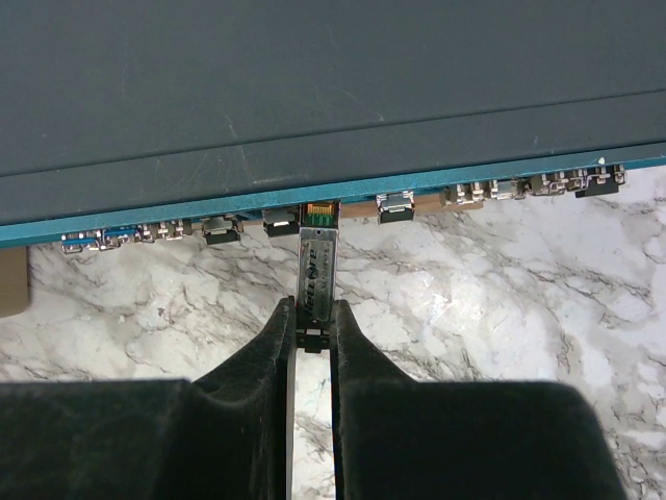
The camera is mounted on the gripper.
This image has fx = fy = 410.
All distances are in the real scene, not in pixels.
Input: Measure the straight-line distance from point <559, 88> to point <284, 334>.
Output: 11.1 centimetres.
Input: Measure the straight-line distance from point <266, 130> to point <324, 132>.
Output: 1.8 centimetres.
Input: Measure the straight-line distance from point <595, 321> to point <7, 134>.
Output: 48.8 centimetres.
Input: Checking: how far is point <559, 88> from my camera right now?
Output: 12.5 centimetres.
Input: How far into the scene is point <595, 321>, counting from the camera?
Output: 42.1 centimetres.
Input: Tell me the distance between the camera and point <433, 296>.
Output: 43.1 centimetres.
Input: Report the depth value at point <324, 132>.
Output: 12.8 centimetres.
